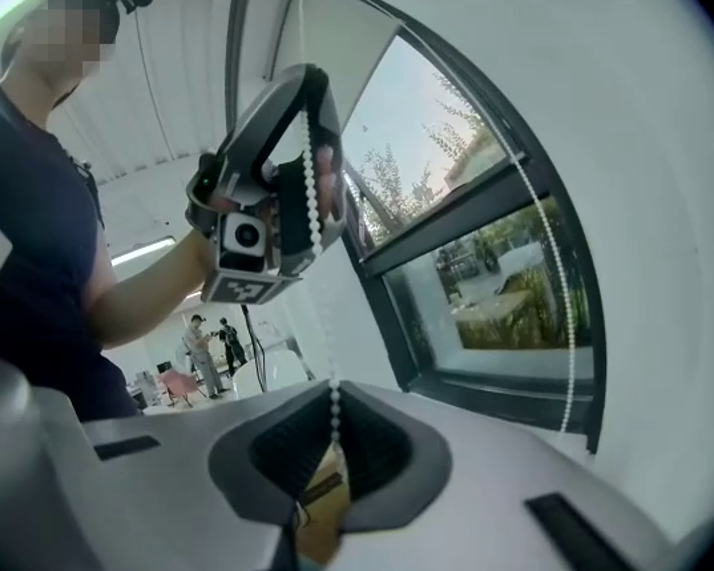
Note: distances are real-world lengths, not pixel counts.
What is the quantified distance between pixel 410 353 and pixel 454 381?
236 mm

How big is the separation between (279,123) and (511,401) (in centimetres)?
82.4

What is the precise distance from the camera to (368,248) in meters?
0.919

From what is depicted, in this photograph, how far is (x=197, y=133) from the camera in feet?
4.155

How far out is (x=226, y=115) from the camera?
1.171 meters

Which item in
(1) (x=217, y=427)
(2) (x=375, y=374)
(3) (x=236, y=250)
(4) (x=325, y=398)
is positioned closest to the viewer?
(1) (x=217, y=427)

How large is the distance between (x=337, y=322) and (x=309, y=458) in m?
0.719

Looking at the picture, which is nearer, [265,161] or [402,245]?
[265,161]

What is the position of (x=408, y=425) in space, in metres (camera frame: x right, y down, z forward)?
(0.020, 0.051, 0.065)

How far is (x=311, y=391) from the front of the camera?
3.66 inches

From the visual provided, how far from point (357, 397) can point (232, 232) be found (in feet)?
0.420

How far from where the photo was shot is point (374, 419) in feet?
0.248

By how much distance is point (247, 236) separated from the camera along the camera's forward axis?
4.99 inches

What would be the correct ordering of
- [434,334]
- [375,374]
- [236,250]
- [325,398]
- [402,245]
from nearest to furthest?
[325,398] < [236,250] < [402,245] < [375,374] < [434,334]

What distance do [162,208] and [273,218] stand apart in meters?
3.082

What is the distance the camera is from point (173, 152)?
50.34 inches

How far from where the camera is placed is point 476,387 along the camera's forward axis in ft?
2.149

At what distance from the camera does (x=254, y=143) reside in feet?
0.338

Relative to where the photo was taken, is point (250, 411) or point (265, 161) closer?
point (250, 411)

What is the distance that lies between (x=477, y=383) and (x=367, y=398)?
810 mm

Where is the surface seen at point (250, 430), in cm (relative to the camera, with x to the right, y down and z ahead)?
(-3.7, 5.2, 5.6)

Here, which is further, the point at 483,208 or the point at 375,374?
the point at 375,374

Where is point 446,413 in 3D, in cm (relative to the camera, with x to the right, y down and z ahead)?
(3.7, 5.1, 7.0)
